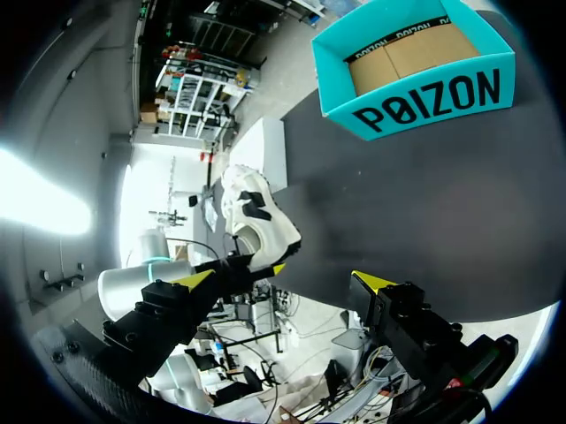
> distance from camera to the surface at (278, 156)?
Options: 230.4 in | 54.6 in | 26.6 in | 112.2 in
26.6 in
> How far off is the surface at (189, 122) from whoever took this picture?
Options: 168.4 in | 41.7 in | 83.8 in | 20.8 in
168.4 in
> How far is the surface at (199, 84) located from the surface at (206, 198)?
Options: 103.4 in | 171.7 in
103.4 in
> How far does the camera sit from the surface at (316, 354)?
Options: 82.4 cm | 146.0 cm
146.0 cm
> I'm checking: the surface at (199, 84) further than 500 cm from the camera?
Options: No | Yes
No
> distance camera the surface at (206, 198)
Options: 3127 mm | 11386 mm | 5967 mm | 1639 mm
1639 mm
